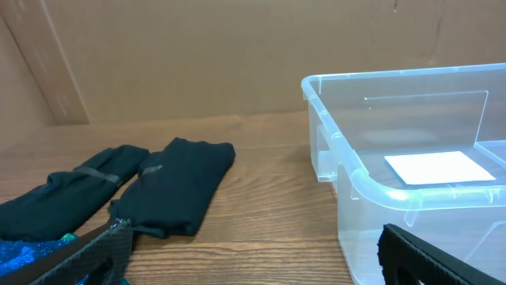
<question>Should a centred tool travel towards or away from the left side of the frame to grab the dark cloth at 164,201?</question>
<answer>towards</answer>
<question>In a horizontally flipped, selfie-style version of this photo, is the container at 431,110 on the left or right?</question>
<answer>left</answer>
